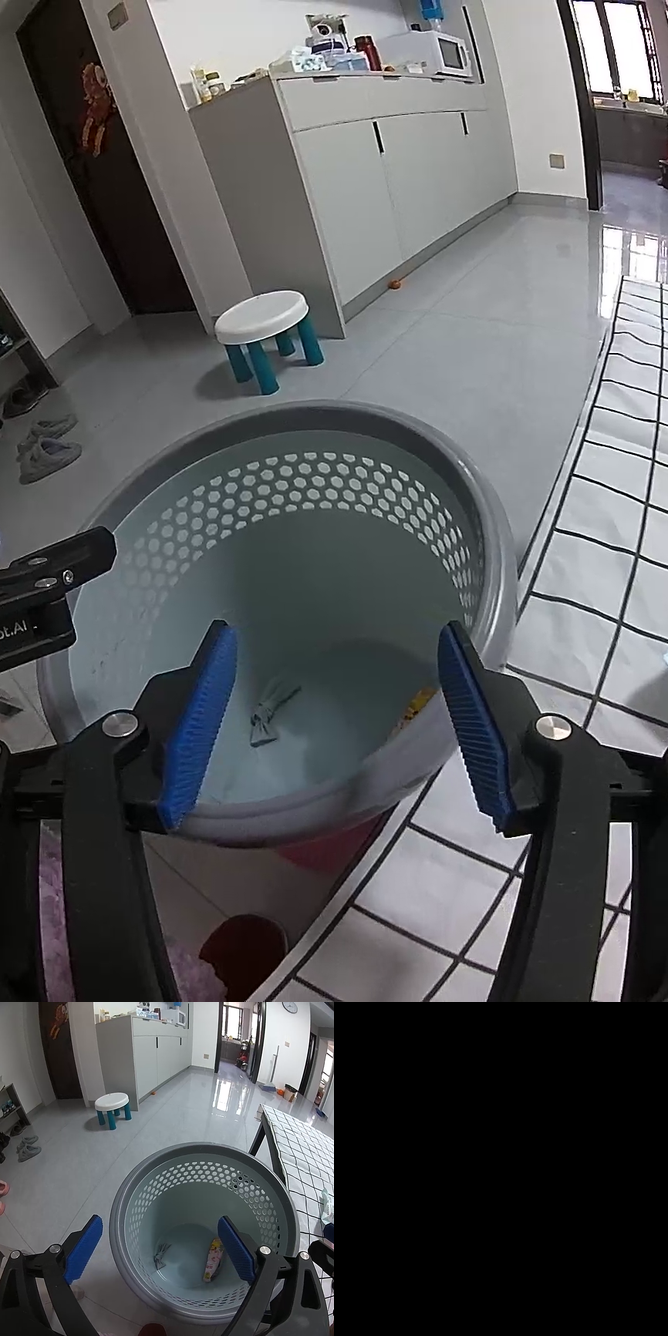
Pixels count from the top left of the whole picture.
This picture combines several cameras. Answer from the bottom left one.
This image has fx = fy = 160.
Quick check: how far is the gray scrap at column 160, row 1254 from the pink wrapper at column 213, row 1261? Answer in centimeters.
13.6 centimeters.
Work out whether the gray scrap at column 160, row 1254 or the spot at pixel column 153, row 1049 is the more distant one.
The spot at pixel column 153, row 1049.
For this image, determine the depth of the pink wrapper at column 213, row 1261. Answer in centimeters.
33.2 centimeters.
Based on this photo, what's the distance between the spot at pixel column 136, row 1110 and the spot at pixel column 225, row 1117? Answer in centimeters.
78.8 centimeters.
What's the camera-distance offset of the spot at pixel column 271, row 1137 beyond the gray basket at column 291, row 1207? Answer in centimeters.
16.9 centimeters.
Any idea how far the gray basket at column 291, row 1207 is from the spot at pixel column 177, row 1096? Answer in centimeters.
157.2 centimeters.
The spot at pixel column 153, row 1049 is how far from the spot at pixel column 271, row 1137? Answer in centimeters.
133.9 centimeters.
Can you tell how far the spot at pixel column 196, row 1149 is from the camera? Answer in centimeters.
26.1 centimeters.
